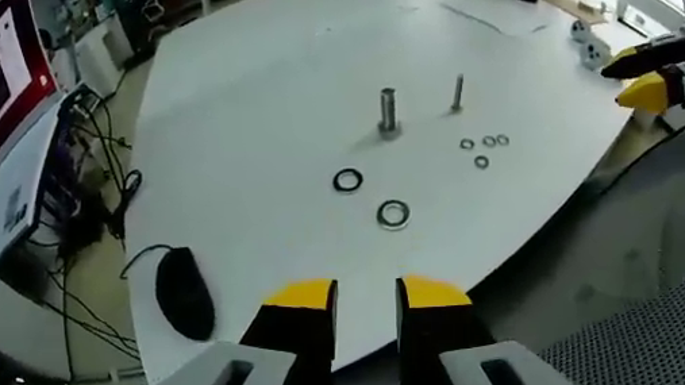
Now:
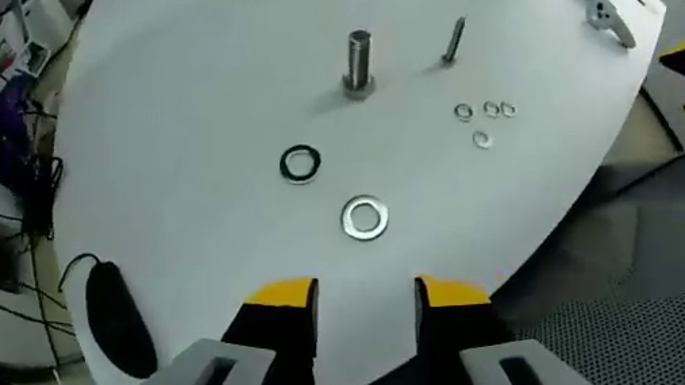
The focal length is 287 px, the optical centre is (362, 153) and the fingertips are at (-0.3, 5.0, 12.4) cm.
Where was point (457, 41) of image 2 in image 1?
[459, 93]
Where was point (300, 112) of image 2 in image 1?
[346, 148]
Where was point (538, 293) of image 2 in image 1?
[531, 282]
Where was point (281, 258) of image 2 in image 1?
[330, 245]
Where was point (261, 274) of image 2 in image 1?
[312, 262]
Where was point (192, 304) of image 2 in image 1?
[255, 281]
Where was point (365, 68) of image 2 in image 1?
[392, 115]
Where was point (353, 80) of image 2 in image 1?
[385, 124]
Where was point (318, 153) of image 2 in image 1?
[360, 174]
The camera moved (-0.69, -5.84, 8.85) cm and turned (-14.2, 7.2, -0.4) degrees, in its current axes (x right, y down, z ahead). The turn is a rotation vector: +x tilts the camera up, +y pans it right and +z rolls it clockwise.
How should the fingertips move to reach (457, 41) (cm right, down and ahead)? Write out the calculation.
Same point in image 1: (459, 93)
Lens distortion: large, but it has little effect on this depth
Without the rotation = (459, 93) rotated by (14.2, -7.2, 0.4) degrees = (427, 17)
Shift in x = 427 - 457 = -30 px
Pixels from centre = 427 - 362 = 65 px
Depth = (focal length * move right - pixels from centre * move ahead) / shift = (287 * (-0.69) - 65 * 8.85) / (-30) = (-198.03 - 575.25) / (-30) = -773.28 / (-30) = 25.8 cm
Right of the camera ~ 9.4 cm
Down from the camera ~ -11.1 cm
From the fingertips = (right, down, depth) - fingertips = (9.4, -11.1, 25.8) - (-0.3, 5.0, 12.4) = (9.7, -16.1, 13.4) cm
Would closing now pinch that exact spot? no
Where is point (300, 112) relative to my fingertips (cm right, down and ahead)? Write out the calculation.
Same point in image 1: (346, 148)
Lens distortion: small
Without the rotation = (346, 148) rotated by (14.2, -7.2, 0.4) degrees = (308, 74)
Shift in y = 74 - 112 = -38 px
Pixels from centre = 74 - 153 = -79 px
Depth = (focal length * move down - pixels from centre * move ahead) / shift = (287 * (-5.84) - (-79) * 8.85) / (-38) = (-1676.08 - (-699.15)) / (-38) = -976.93 / (-38) = 25.7 cm
Right of the camera = (x - centre x) * depth / focal length = (300 - 362) * 25.7 / 287 = -5.6 cm
Down from the camera = (y - centre y) * depth / focal length = (112 - 153) * 25.7 / 287 = -3.7 cm
From the fingertips = (right, down, depth) - fingertips = (-5.6, -3.7, 25.7) - (-0.3, 5.0, 12.4) = (-5.3, -8.7, 13.3) cm
Would closing now pinch that exact spot? no
